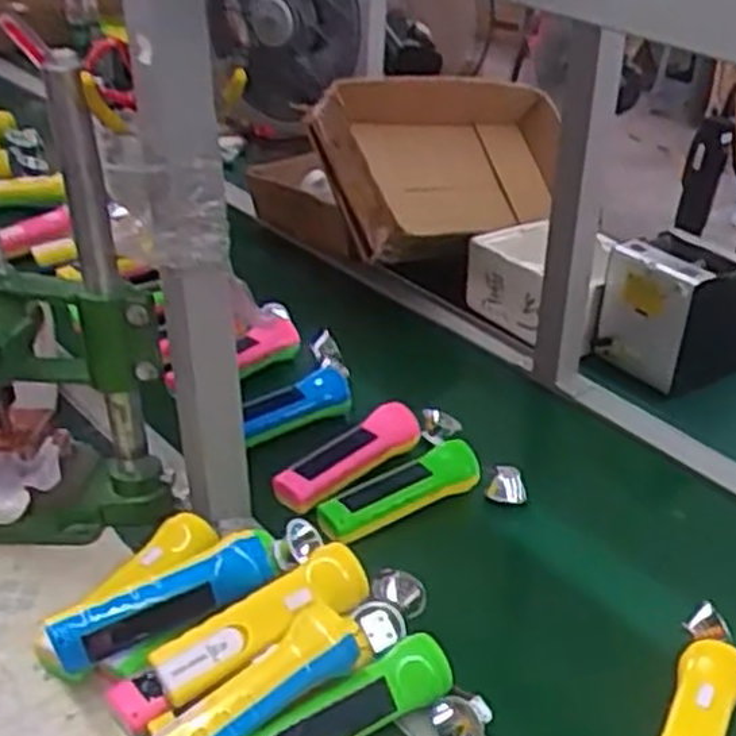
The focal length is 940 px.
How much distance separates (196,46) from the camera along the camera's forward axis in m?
0.794

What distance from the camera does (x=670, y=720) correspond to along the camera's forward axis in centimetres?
61.8

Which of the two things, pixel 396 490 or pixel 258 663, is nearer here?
pixel 258 663

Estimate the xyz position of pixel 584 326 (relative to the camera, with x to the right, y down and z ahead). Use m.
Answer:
(0.265, -0.050, 1.131)

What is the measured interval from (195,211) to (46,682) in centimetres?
36.6

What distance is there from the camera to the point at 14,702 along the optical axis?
702mm

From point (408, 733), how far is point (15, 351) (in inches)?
17.46

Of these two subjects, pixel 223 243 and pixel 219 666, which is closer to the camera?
pixel 219 666

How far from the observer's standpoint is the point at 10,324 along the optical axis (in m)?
0.809

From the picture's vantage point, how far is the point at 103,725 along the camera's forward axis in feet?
2.224

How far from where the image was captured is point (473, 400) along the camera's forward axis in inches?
53.85

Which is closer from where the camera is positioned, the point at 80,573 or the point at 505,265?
the point at 80,573

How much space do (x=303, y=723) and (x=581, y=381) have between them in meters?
0.607

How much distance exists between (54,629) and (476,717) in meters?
0.301

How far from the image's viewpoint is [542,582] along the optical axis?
33.73 inches

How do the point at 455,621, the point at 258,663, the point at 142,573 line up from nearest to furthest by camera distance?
the point at 258,663 → the point at 142,573 → the point at 455,621

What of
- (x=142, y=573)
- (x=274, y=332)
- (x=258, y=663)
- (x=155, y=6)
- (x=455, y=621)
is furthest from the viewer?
(x=274, y=332)

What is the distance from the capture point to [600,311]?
111.0 cm

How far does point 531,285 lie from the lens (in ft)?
3.816

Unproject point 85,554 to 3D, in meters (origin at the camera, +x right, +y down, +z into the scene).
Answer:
(-0.245, 0.167, 0.857)

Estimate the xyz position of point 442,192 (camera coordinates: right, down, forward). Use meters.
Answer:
(0.110, -0.245, 1.362)

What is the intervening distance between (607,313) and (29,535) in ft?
2.162

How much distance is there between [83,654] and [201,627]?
3.64 inches
